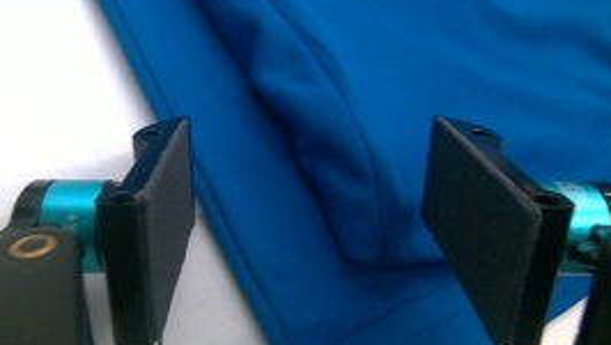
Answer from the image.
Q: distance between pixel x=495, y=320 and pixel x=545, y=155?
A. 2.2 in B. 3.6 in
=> B
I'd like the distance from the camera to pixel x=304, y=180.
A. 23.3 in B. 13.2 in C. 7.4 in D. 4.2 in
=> D
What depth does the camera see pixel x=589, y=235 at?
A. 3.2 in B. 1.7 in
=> A
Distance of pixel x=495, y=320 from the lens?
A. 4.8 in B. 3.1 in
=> B
